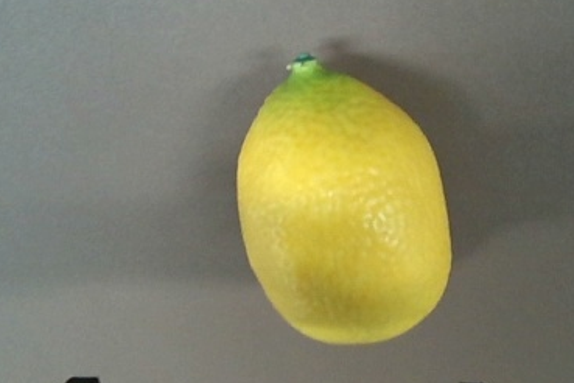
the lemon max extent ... 8.2 centimeters
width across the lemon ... 5.8 centimeters
